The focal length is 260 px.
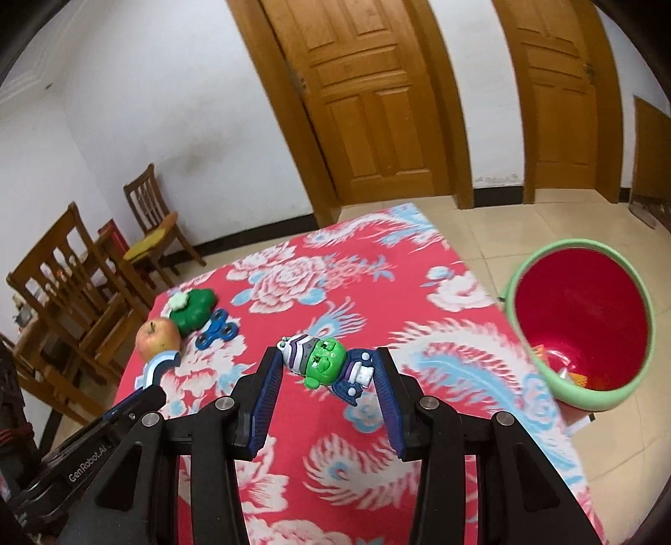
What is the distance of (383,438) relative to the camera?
174 mm

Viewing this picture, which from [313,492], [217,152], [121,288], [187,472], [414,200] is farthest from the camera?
[414,200]

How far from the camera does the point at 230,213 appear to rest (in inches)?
66.32

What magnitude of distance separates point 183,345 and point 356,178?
157.9 centimetres

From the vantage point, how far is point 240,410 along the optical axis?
75mm

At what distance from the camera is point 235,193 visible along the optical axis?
1.568m

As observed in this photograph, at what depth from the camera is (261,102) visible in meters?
1.122

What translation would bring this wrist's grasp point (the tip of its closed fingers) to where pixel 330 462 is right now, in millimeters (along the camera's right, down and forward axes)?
(-1, 102, 42)

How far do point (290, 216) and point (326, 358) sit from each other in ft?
5.338

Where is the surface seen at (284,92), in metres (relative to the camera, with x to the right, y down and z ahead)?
(-0.250, -1.066, 1.117)

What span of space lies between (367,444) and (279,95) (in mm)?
1494

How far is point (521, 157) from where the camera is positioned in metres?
1.026

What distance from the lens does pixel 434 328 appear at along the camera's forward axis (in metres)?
0.233

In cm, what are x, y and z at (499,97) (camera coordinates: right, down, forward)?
(87.0, -97.2, 84.1)

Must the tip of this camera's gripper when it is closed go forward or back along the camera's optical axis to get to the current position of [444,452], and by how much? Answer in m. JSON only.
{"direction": "back", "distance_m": 0.075}

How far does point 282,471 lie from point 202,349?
0.690 feet

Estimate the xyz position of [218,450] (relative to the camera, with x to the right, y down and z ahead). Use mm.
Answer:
(-30, 45, 56)

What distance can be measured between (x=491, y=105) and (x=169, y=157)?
2.023 metres

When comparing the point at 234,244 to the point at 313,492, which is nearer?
the point at 313,492

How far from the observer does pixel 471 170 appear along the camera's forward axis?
3.876 ft

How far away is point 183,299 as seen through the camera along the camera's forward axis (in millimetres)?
370

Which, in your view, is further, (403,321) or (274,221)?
(274,221)

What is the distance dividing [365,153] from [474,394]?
162.5cm

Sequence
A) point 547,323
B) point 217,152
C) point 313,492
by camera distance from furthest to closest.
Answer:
point 217,152, point 547,323, point 313,492

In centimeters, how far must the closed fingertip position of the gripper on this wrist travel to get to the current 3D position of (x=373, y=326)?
13.9

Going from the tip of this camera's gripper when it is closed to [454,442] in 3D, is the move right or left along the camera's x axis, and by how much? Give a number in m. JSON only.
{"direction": "right", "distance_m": 0.034}

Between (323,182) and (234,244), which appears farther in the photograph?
(234,244)
